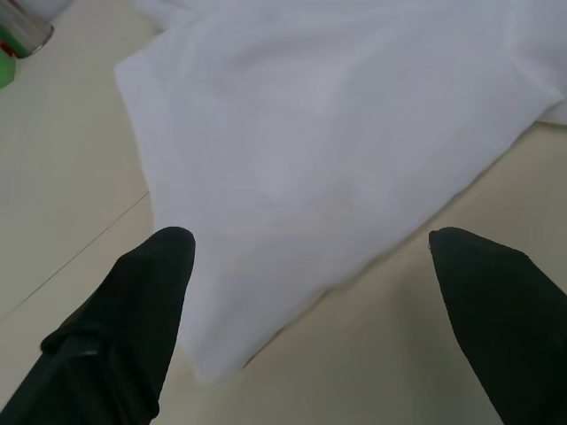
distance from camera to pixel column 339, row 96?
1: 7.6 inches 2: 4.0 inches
1
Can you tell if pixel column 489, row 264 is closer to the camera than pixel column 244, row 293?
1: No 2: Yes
2
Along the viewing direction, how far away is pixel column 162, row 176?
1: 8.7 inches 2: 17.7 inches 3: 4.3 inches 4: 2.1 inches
1
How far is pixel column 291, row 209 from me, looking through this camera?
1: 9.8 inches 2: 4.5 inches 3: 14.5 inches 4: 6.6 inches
4
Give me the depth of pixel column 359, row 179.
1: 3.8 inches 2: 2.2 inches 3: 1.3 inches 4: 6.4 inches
4
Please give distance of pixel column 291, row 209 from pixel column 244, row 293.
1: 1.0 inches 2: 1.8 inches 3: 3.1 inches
2
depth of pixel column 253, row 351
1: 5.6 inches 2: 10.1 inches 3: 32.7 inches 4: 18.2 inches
1
